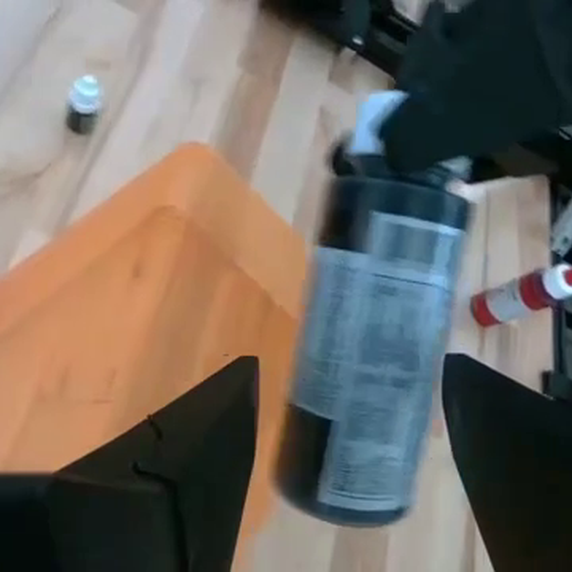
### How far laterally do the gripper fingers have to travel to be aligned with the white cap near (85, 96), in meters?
left 0.160 meters

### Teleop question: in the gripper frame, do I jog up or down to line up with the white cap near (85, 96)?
up

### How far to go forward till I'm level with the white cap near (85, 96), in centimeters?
about 26.7 centimeters

